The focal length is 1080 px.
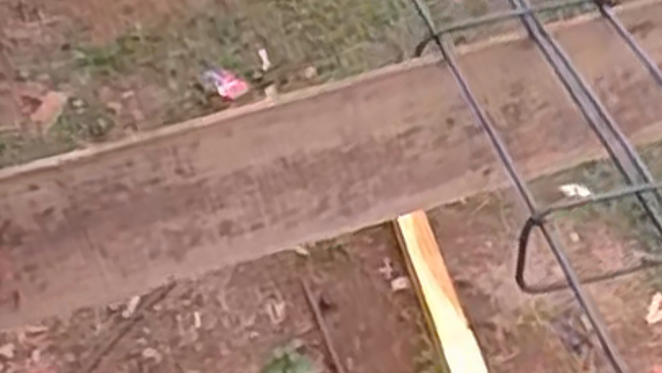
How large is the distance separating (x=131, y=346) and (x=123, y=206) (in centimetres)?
93.4

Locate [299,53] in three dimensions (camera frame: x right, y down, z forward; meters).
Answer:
(-0.070, -0.302, 2.456)

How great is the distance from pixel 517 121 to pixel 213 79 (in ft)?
4.86

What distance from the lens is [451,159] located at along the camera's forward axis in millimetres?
1001

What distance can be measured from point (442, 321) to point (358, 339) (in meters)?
0.14

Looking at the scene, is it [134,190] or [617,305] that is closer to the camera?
[134,190]

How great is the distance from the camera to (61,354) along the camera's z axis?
1.79 meters

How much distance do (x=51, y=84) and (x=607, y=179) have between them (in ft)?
3.83

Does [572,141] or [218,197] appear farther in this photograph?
[572,141]

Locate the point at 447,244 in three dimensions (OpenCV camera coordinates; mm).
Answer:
(209, 104, 1936)

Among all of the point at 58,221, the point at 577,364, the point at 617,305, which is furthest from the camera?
the point at 617,305

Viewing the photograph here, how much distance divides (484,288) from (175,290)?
516mm

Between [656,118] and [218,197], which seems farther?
[656,118]

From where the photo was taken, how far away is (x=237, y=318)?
181.4cm

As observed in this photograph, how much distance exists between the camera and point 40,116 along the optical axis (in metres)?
2.29

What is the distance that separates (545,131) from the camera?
3.354 feet

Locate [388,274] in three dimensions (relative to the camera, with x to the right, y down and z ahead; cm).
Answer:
(9.8, 15.0, 185.1)

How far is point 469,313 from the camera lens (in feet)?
5.70

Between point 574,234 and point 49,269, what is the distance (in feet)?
3.86

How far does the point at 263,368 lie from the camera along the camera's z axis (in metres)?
1.72

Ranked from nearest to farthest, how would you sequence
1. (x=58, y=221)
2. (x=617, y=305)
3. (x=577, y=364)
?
(x=58, y=221) → (x=577, y=364) → (x=617, y=305)

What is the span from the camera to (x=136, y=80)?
2400mm

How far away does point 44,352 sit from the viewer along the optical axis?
1.80 m
